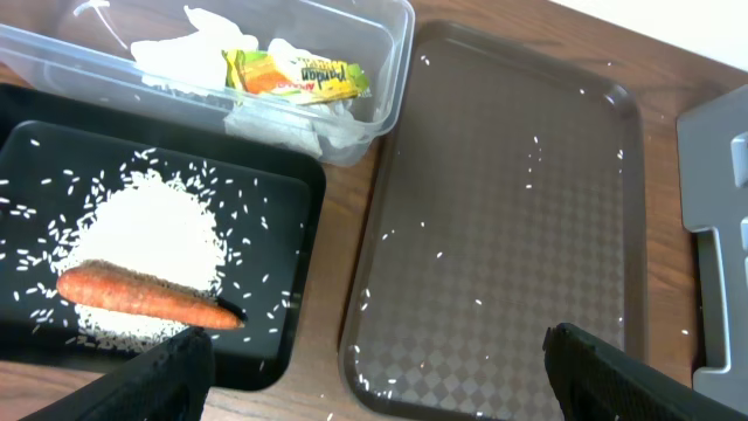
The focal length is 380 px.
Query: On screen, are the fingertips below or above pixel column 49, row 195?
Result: below
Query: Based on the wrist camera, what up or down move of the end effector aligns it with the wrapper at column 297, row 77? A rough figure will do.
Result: up: 3 cm
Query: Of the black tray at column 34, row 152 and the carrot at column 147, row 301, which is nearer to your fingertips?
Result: the carrot
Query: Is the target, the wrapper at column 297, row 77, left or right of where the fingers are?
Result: left
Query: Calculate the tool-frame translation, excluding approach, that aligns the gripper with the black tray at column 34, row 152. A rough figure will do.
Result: left: 28 cm; down: 2 cm
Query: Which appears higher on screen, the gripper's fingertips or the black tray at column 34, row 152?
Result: the black tray at column 34, row 152
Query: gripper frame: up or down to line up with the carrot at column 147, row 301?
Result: down
